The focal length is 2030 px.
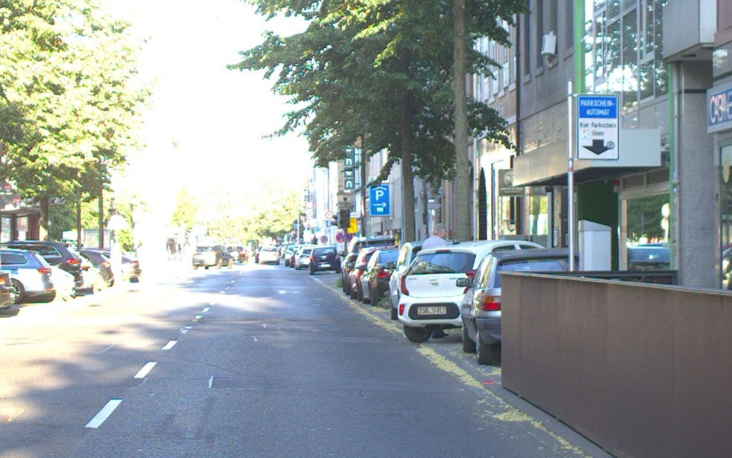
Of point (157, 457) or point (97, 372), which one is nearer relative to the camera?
point (157, 457)

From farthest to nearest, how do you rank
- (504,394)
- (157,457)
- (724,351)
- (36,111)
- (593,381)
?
(36,111) → (504,394) → (593,381) → (157,457) → (724,351)

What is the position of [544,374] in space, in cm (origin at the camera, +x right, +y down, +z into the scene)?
(168, 137, 1913)

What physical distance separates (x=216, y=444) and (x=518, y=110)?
144 feet

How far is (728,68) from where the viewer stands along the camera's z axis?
32.8m

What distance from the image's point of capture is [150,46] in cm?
6763

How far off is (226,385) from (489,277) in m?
7.33

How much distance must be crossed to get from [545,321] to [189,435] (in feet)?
16.8

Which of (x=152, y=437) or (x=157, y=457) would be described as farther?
(x=152, y=437)

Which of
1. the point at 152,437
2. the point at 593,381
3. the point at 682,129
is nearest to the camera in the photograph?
the point at 152,437

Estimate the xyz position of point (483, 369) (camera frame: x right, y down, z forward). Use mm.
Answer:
(1391, 1642, 23904)

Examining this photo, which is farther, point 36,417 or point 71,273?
point 71,273

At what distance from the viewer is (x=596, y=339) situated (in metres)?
16.2

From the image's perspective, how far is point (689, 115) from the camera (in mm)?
33397

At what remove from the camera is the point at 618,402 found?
49.0 feet

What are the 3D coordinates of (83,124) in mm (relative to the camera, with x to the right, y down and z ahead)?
(-7840, -2874, 56068)

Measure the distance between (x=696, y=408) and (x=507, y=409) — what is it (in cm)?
647

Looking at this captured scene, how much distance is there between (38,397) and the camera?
18906 mm

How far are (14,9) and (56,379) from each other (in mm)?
13984

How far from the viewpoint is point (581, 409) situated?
55.4 feet

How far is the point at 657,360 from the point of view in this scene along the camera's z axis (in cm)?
1344

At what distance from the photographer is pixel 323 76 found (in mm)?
48962

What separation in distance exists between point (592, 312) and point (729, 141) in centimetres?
1715
